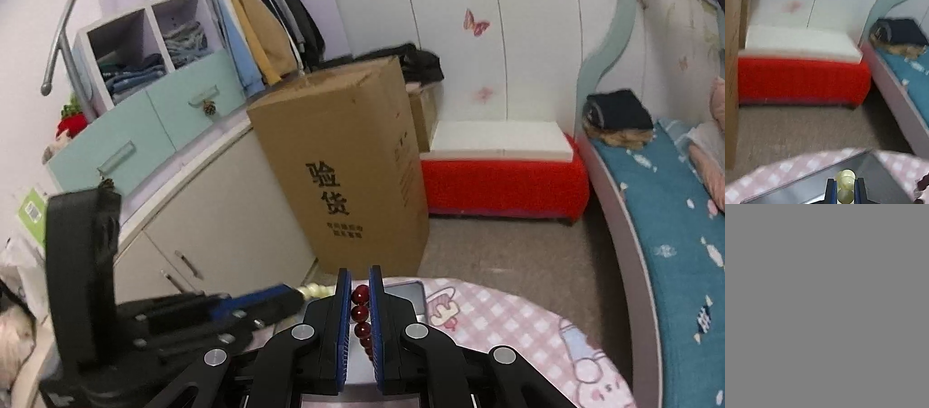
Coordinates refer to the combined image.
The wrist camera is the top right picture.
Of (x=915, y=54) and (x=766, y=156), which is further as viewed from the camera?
(x=915, y=54)

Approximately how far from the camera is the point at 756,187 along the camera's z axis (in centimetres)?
23.8

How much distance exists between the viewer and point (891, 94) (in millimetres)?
1166

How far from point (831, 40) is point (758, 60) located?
472 mm

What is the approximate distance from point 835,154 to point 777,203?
0.463 ft

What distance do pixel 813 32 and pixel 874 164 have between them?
126.4 centimetres

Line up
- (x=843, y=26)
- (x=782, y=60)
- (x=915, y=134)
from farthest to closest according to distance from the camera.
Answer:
(x=843, y=26)
(x=782, y=60)
(x=915, y=134)

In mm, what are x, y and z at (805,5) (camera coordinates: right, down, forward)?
(-143, -591, 1301)

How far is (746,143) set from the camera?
111.7 cm

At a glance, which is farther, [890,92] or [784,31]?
[784,31]

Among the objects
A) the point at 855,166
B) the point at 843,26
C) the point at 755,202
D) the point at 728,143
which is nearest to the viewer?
the point at 755,202

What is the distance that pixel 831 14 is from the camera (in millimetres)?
1378

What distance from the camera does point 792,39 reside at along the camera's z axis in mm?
1232

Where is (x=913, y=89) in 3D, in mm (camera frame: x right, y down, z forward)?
(427, -71, 1069)

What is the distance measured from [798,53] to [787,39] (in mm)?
138

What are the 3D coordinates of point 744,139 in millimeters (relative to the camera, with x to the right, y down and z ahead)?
(-439, 186, 1132)

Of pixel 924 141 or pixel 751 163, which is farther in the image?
pixel 751 163

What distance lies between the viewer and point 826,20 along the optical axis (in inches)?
54.96

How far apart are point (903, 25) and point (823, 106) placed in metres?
0.72

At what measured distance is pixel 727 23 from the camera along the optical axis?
1.980 feet

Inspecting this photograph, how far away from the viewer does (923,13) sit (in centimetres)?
146.2

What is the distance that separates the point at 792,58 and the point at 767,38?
202 mm

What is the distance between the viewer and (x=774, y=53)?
3.683 ft
